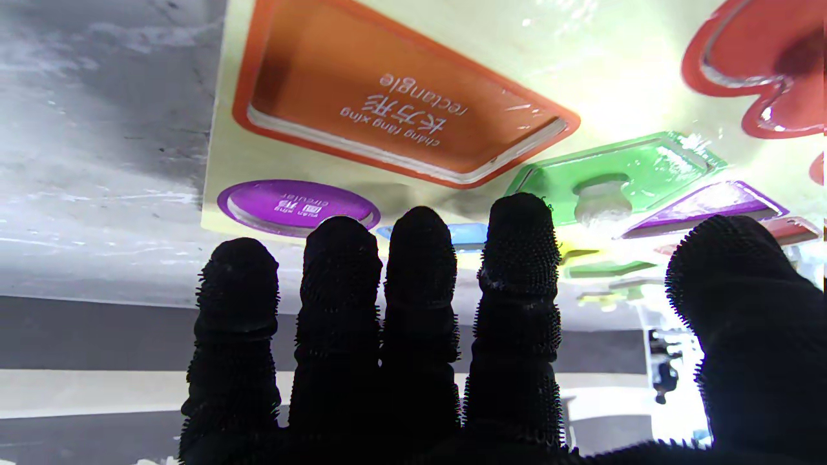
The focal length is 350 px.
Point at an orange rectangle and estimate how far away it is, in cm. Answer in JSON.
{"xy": [402, 109], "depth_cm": 6.8}
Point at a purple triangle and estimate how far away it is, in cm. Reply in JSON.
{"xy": [704, 203], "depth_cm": 11.0}
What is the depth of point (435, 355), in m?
0.091
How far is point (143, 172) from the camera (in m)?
0.099
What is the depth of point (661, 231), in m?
0.134
